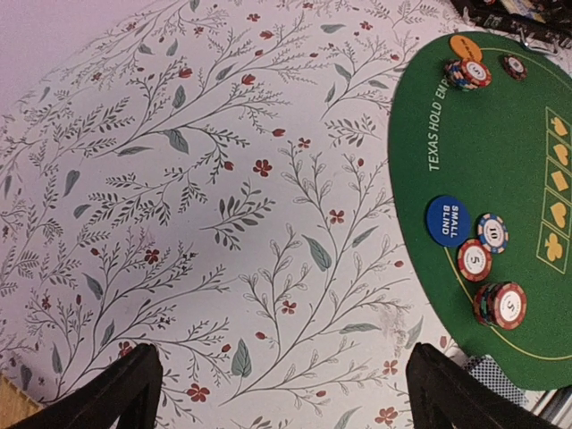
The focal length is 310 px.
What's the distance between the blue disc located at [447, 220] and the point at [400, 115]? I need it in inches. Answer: 4.5
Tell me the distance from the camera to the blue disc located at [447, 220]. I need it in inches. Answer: 9.9
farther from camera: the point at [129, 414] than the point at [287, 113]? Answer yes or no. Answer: no
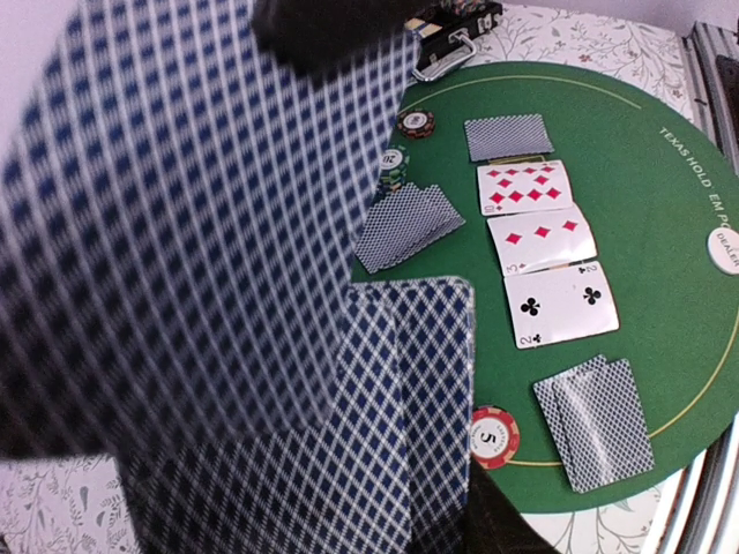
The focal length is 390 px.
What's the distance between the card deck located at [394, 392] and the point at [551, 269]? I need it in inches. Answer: 10.4
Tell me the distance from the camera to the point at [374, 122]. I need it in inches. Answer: 2.6
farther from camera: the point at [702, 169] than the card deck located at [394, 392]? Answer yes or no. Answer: yes
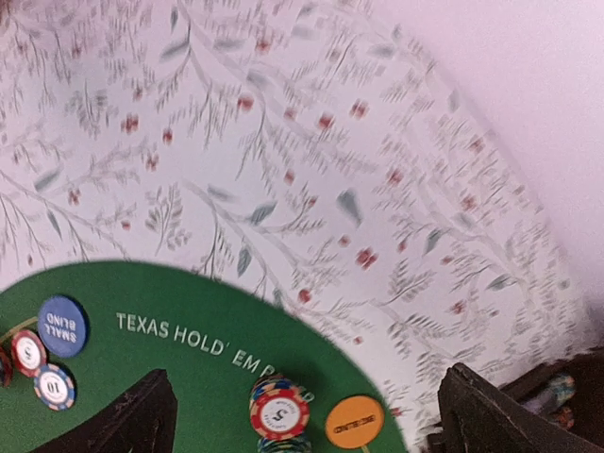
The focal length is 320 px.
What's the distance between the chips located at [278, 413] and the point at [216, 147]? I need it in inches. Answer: 8.3
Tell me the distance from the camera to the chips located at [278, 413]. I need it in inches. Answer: 7.6
